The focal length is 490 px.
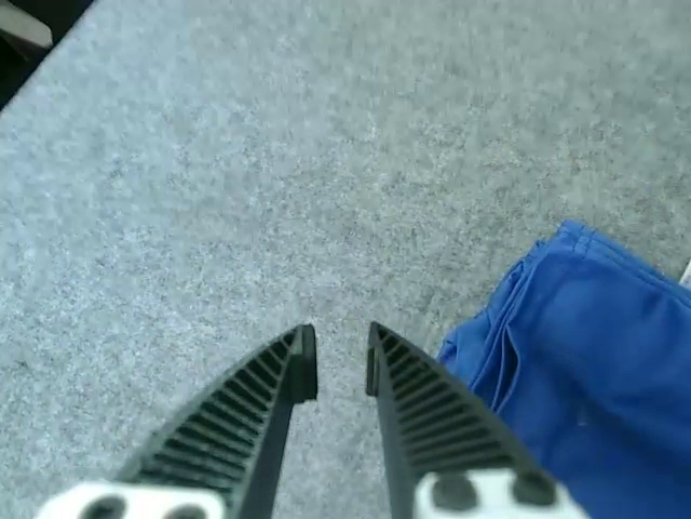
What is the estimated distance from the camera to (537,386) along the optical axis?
262mm

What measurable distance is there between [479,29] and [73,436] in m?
0.390

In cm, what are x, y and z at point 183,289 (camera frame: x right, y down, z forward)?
(-10.7, 1.9, 32.4)

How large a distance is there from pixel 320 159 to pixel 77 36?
25.3 cm

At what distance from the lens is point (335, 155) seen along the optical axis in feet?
1.125

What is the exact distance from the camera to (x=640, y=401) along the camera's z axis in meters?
0.253

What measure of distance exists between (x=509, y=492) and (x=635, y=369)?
0.730ft

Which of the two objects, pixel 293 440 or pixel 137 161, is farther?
pixel 137 161

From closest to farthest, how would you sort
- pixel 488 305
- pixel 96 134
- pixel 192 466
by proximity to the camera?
pixel 192 466, pixel 488 305, pixel 96 134

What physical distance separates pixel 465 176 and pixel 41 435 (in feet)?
1.033

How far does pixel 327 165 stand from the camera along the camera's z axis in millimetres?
341

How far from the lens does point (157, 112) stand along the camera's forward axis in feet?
1.237

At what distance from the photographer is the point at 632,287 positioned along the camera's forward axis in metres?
0.262

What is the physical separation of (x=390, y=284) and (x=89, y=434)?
0.677 feet

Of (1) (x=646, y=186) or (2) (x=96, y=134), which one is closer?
(1) (x=646, y=186)

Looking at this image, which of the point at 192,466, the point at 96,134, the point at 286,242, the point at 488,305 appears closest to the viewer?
the point at 192,466

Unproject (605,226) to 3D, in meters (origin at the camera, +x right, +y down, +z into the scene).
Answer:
(0.160, -0.021, 0.300)

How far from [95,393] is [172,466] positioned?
0.860ft

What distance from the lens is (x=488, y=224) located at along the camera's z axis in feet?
1.016

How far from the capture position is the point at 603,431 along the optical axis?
0.842 feet

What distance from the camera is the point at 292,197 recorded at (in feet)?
1.105

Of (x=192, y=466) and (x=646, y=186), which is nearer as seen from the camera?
(x=192, y=466)

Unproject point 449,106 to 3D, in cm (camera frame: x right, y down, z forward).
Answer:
(7.4, -10.8, 34.4)
